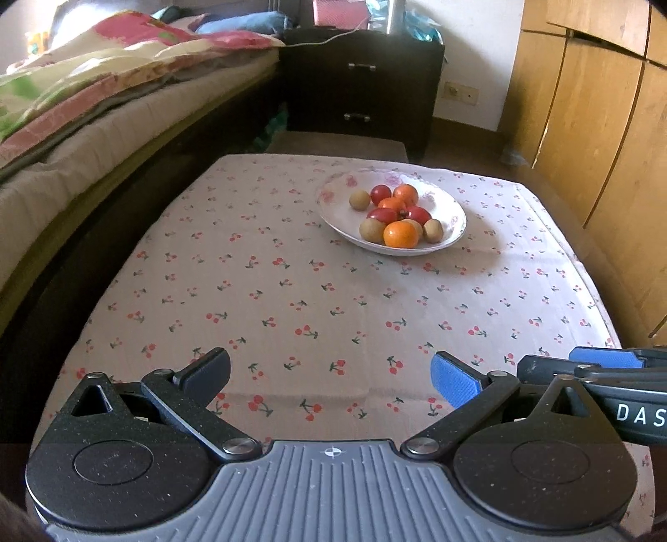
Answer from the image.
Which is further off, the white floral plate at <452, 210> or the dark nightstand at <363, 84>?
the dark nightstand
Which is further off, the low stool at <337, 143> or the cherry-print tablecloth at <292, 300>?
the low stool
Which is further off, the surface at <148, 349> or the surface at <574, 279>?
the surface at <574, 279>
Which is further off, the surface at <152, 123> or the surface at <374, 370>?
the surface at <152, 123>
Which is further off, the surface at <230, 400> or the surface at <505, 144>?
the surface at <505, 144>
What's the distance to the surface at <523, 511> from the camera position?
~1.4 inches
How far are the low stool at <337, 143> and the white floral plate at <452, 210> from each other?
~13.0 inches
